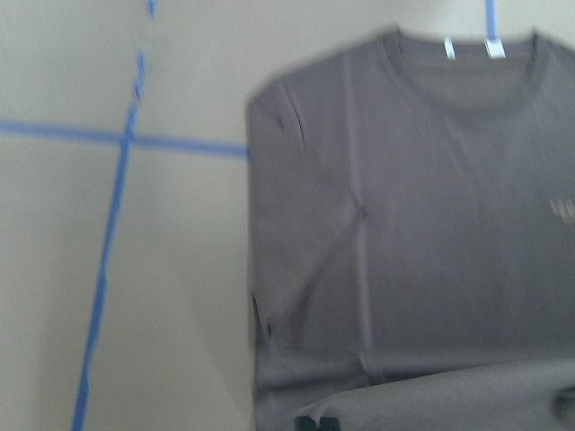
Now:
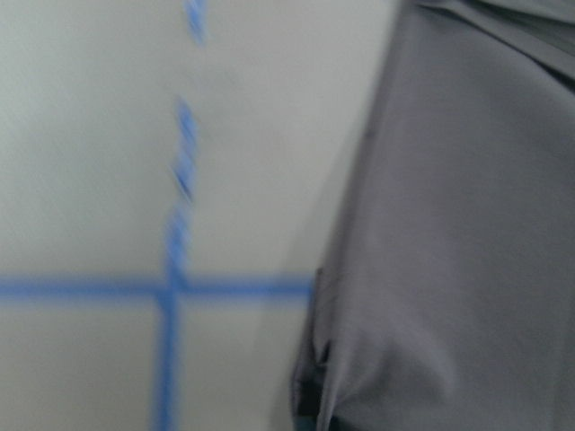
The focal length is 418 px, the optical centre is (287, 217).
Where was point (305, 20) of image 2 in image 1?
out of view
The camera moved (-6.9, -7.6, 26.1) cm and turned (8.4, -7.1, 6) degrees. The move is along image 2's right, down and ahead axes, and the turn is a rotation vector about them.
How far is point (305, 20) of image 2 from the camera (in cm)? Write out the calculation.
Match in image 1: out of view, so can't triangulate
Estimated depth ≈ 26.0 cm
